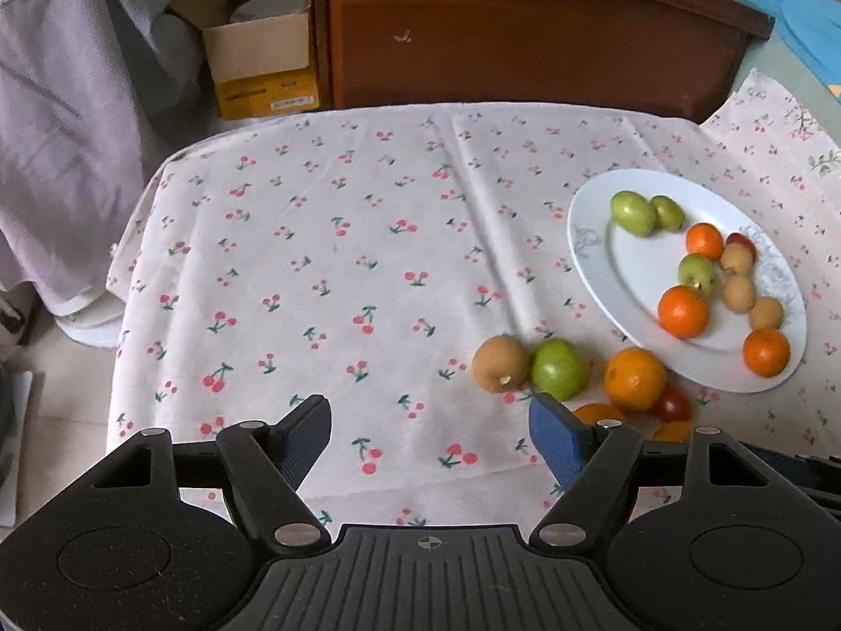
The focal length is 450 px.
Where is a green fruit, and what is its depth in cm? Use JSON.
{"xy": [559, 373], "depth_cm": 20.7}
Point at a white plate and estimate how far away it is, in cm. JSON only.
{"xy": [627, 272], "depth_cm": 27.6}
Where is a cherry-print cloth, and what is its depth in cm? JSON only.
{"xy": [344, 256], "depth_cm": 27.5}
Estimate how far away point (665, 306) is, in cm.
24.0
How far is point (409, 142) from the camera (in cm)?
35.6
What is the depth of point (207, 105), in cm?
48.6
